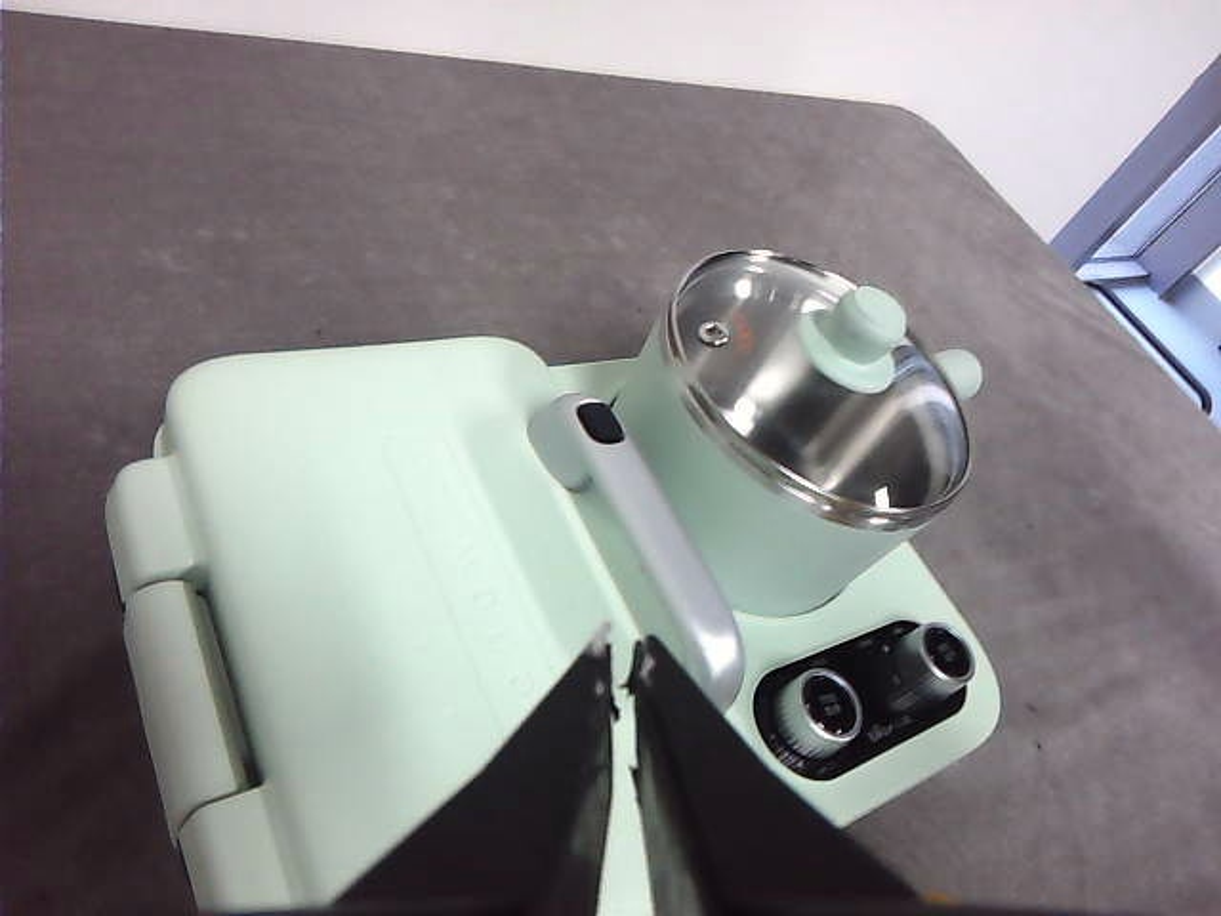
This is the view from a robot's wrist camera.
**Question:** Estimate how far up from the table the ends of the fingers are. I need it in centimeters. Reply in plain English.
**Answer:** The tool tip's height over the table is 26.2 centimeters.

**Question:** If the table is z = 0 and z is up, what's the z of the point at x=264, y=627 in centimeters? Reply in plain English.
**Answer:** The point at x=264, y=627 is 8.5 centimeters above the table.

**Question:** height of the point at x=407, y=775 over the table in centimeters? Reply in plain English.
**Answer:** Measured up from the table, the point at x=407, y=775 is at 8.6 centimeters.

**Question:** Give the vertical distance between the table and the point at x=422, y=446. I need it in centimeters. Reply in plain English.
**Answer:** Relative to the table, the height of the point at x=422, y=446 is 8.7 centimeters.

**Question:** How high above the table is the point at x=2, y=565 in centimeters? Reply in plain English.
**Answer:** Measured up from the table, the point at x=2, y=565 is at 0.0 centimeters.

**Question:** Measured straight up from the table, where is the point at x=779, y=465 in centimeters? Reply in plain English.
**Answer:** Measured up from the table, the point at x=779, y=465 is at 14.5 centimeters.

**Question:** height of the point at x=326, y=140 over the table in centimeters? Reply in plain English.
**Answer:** Relative to the table, the height of the point at x=326, y=140 is 0.0 centimeters.

